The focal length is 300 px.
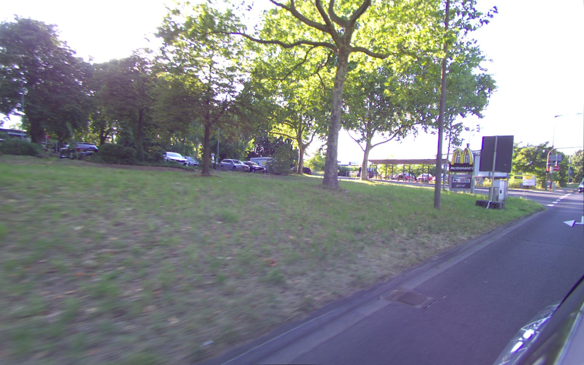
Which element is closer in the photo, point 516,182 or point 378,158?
point 516,182

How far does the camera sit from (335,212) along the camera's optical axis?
801 cm

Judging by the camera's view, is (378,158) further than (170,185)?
Yes

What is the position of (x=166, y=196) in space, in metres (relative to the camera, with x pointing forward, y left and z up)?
(6.60, 2.65, -0.36)

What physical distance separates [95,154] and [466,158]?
30.1m

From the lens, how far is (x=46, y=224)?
429 cm

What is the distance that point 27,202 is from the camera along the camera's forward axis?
15.7 ft

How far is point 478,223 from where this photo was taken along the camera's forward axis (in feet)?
29.3

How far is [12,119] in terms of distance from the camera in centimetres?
3800

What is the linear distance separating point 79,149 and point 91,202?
57.3 feet

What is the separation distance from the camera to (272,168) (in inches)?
1369

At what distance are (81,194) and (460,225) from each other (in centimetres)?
924

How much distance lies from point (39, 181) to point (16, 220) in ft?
6.24

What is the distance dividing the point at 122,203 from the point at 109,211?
1.48ft

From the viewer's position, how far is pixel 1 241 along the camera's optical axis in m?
3.67

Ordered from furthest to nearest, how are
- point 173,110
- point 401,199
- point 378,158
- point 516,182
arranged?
point 378,158 > point 516,182 > point 173,110 > point 401,199

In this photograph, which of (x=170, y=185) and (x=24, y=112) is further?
(x=24, y=112)

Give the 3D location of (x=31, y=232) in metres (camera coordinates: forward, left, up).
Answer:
(4.03, 3.42, -0.68)

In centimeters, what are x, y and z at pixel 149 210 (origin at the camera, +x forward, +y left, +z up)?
(560, 257, -55)

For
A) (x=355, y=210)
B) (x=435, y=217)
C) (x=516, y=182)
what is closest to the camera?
(x=355, y=210)

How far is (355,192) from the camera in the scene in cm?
1158

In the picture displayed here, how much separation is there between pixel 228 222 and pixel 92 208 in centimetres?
229

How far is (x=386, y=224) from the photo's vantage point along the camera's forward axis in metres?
7.49
